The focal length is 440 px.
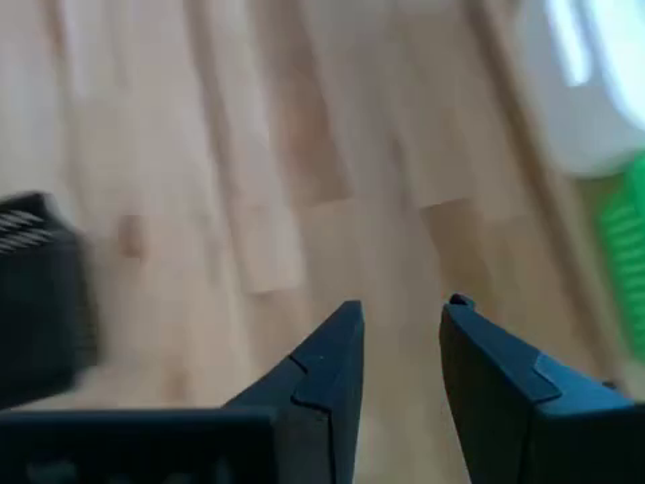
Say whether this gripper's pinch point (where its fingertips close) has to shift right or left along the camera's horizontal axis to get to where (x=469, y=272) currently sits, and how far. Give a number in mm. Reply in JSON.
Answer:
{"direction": "right", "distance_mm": 79}

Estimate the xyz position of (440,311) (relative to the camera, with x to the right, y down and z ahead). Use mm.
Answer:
(78, 46, 284)

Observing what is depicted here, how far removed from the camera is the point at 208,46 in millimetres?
332

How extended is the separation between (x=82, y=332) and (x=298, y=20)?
26.7 cm

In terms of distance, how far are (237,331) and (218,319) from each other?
0.049 feet

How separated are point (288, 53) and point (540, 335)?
26.9 centimetres

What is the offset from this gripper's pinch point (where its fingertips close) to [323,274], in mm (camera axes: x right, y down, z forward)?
(-20, 3, 186)

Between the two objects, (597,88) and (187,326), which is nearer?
(597,88)

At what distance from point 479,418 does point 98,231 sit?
296mm

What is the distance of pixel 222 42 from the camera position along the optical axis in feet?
1.090

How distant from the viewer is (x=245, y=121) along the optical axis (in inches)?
12.55

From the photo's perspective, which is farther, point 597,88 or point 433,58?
point 433,58

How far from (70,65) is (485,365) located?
0.370 metres

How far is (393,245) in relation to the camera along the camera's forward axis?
0.295m

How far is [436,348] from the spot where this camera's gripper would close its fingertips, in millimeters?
188

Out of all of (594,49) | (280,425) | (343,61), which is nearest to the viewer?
(280,425)

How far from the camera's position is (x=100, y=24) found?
0.341 metres

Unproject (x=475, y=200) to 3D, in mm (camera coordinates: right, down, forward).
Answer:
(107, -29, 297)

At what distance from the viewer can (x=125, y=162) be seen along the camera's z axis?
0.318 metres

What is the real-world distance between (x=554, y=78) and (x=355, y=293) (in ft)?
0.586

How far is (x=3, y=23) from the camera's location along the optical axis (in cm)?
34.6

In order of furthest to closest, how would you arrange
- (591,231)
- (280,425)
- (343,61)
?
(343,61) → (591,231) → (280,425)

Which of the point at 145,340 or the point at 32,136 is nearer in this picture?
the point at 145,340

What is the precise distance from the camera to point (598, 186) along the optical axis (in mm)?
241

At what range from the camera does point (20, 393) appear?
291 mm

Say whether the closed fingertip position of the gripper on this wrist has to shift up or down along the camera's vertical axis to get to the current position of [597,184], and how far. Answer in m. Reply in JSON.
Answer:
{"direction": "up", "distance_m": 0.052}

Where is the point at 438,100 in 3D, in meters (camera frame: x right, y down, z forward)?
(0.085, -0.104, 0.313)
